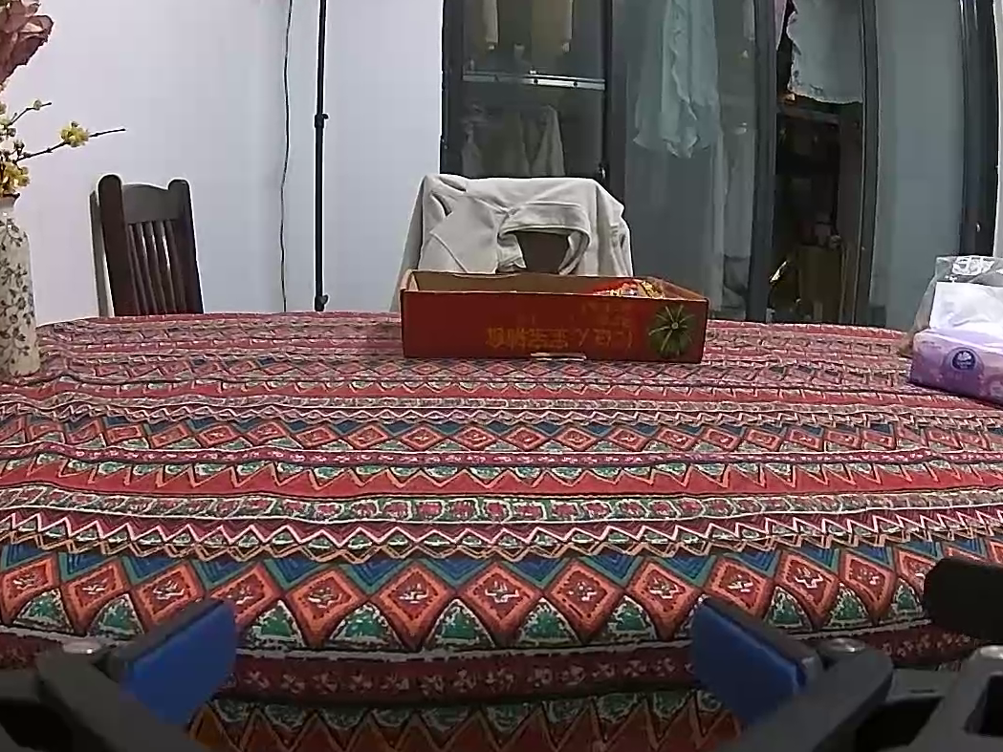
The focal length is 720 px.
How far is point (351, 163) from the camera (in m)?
2.06
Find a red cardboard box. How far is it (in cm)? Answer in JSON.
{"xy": [553, 326], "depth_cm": 72.1}
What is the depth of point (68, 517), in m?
0.34
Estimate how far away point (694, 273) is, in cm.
245.6
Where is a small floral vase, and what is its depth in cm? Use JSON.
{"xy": [4, 290], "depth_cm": 60.1}
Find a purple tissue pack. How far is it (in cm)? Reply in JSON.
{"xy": [967, 356], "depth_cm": 63.3}
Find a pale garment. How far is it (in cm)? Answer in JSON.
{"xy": [516, 221], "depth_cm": 159.5}
